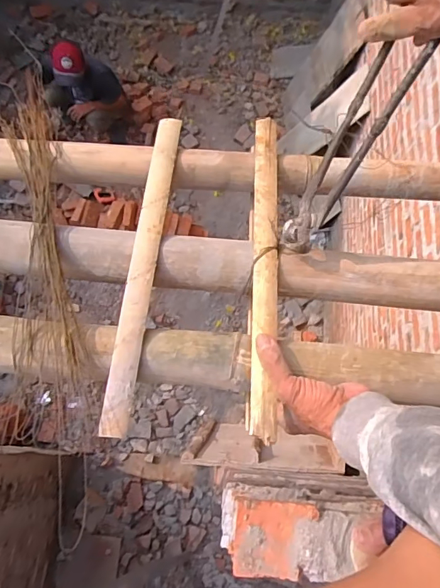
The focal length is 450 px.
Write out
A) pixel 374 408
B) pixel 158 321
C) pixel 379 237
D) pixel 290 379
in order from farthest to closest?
pixel 379 237
pixel 158 321
pixel 290 379
pixel 374 408

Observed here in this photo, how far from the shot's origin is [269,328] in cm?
49.4

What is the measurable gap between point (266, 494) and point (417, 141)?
5.288ft

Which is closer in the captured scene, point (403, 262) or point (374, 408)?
point (374, 408)

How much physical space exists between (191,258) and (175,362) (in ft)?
0.41

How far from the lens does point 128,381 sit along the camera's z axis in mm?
467

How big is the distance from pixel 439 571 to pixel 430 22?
38.2 centimetres

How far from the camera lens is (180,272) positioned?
531mm

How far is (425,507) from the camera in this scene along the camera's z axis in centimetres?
30.5

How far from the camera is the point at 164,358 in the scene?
48.6 centimetres

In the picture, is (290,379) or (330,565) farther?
(330,565)

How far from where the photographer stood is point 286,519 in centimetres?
55.3

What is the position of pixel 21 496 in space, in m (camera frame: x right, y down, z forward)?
(-0.829, 0.845, 1.878)

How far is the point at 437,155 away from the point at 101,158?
1.49 meters

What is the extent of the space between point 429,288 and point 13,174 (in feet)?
1.80

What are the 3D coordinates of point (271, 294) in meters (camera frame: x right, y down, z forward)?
(0.058, 0.000, 0.509)

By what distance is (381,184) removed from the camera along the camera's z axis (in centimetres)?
60.2

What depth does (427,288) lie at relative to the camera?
1.748 ft

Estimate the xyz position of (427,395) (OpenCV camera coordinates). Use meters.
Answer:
(0.228, 0.111, 0.493)

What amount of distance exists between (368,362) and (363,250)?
2.12 meters

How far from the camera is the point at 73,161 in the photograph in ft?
1.90

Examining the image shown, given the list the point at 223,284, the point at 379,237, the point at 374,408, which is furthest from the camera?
the point at 379,237

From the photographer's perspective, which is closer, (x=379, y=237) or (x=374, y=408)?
(x=374, y=408)
